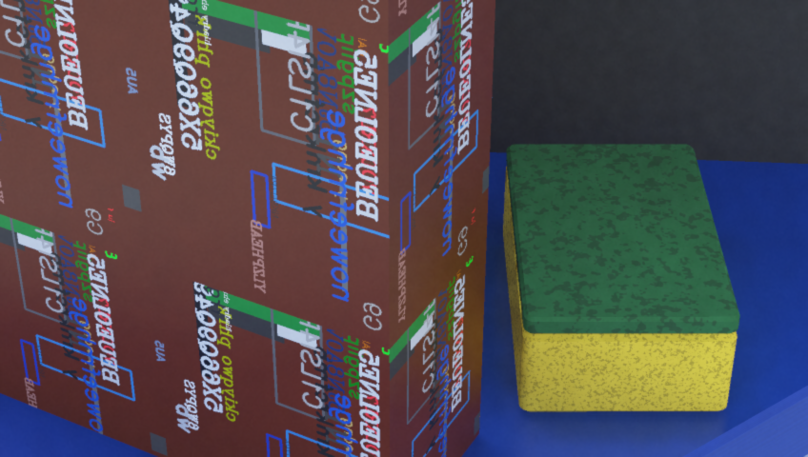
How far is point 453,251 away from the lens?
0.417m

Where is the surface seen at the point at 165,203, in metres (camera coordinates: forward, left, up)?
(0.410, 0.059, 0.006)

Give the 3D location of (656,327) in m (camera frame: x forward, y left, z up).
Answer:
(0.463, -0.070, -0.027)

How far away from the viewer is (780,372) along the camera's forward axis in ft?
1.633

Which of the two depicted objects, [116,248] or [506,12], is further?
[506,12]

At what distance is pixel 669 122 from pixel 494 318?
115 millimetres

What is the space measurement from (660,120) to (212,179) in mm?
235

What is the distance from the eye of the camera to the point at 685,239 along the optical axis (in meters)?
0.493

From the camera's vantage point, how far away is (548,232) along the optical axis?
496 mm

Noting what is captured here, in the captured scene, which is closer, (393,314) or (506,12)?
(393,314)

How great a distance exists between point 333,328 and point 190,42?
0.078 meters

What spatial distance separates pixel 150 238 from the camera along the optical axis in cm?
42.0

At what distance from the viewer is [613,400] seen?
0.478 meters

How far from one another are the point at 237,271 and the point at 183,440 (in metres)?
0.069

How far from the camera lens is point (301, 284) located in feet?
1.317

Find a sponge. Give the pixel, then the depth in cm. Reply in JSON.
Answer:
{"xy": [616, 280], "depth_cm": 47.6}

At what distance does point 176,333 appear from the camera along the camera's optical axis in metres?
0.434

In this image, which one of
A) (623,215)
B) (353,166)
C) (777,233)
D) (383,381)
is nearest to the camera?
(353,166)
